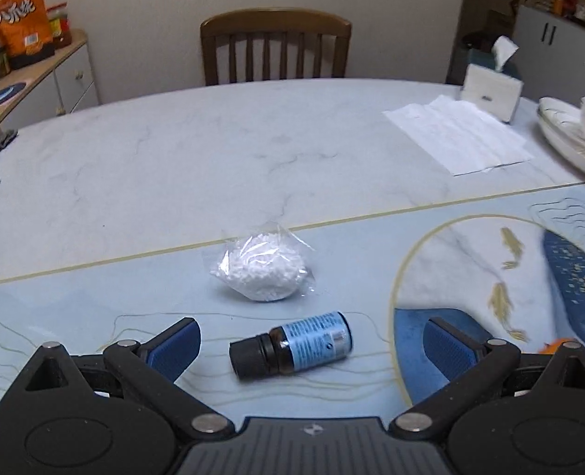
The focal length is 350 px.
The depth of the spot at (114, 427) is 2.2 in.
The depth of the spot at (42, 342) is 7.1 in.
The depth of the spot at (355, 323) is 8.0 in.
The depth of the spot at (250, 125) is 14.7 in.
The depth of the spot at (332, 432) is 2.3 in.
The depth of the spot at (243, 223) is 10.3 in.
Looking through the camera, the spot at (90, 290) is about 8.3 in away.
Between the spot at (42, 342) and the spot at (355, 323), the distance is 8.1 in.
